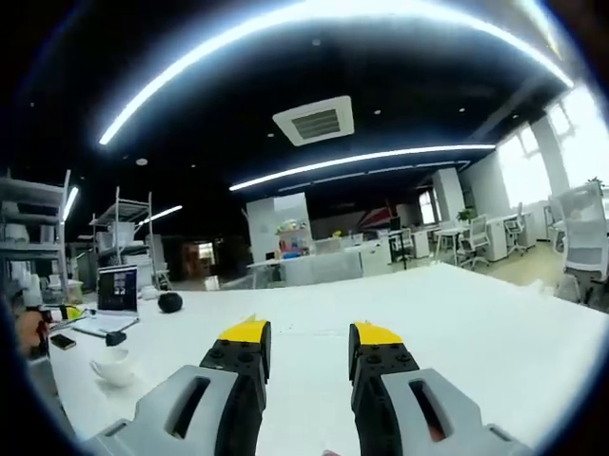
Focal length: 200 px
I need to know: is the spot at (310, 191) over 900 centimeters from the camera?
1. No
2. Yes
1
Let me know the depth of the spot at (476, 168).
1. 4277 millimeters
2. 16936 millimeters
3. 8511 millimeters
1
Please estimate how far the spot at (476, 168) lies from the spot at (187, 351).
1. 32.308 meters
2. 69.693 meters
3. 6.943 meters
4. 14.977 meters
3
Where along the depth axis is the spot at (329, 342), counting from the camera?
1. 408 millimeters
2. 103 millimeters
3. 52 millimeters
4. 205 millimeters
1
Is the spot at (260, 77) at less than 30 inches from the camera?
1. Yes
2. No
2
